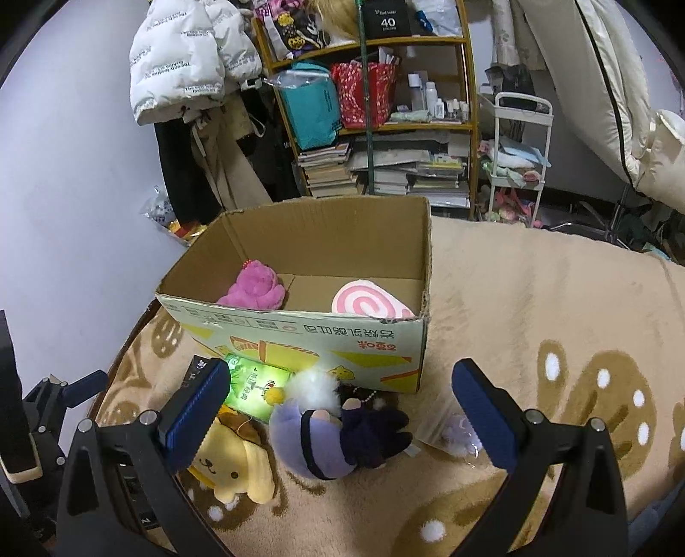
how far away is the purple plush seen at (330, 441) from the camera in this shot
about 15.9 cm
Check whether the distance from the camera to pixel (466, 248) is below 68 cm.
yes
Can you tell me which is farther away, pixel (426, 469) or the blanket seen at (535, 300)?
the blanket seen at (535, 300)
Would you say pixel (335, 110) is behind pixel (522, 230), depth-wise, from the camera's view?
yes
